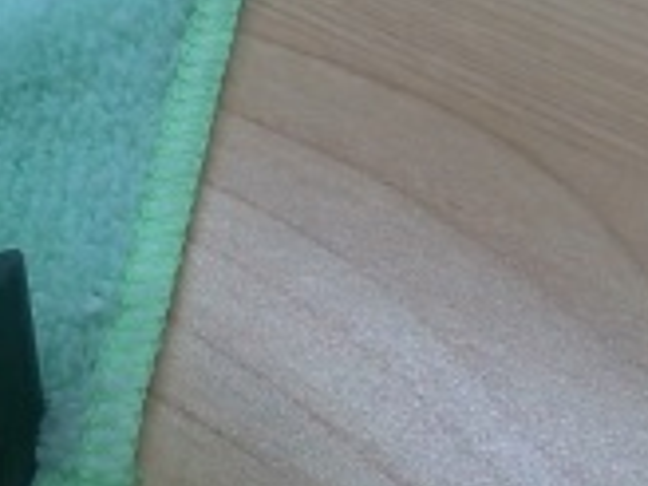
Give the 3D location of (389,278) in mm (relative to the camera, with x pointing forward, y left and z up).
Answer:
(104, -8, -4)

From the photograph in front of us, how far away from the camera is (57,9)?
4.96 inches

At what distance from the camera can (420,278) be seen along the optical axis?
0.340 feet

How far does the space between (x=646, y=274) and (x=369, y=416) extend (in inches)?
1.49

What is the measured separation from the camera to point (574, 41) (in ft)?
0.387

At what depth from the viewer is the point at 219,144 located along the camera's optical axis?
0.375 ft

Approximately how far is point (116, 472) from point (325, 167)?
4.5 centimetres

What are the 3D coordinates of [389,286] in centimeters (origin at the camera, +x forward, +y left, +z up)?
(10.4, -0.8, -0.5)

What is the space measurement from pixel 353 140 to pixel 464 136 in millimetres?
15

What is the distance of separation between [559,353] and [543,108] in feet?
0.113

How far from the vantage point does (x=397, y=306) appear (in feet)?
0.336

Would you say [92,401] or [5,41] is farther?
[5,41]

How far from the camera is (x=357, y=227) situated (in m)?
0.107

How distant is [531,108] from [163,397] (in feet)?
0.197

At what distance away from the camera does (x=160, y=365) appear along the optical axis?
101 mm

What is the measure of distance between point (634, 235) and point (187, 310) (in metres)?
0.056

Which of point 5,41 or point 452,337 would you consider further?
point 5,41

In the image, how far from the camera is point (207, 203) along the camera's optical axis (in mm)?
110

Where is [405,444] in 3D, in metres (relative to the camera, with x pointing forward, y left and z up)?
(0.095, -0.009, -0.022)

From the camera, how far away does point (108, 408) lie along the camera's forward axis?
0.325 ft
